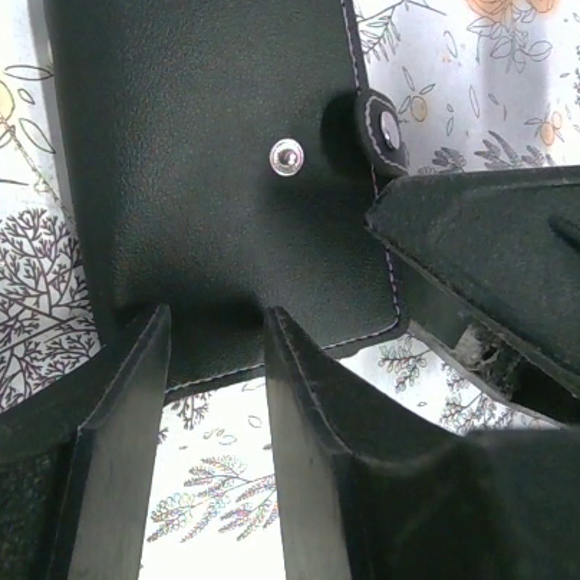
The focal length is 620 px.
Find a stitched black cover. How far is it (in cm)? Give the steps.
Pixel: (201, 27)
Edges: (70, 183), (360, 142)
Apparent size = sqrt((360 - 70)^2 + (183 - 142)^2) = 293 px
Actual size: about 7.2 cm
Distance from the camera = focal length * actual size / apparent size = 620 * 7.2 / 293 = 15.2 cm
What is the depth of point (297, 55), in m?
0.152
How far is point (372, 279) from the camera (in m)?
0.161
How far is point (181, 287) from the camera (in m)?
0.147
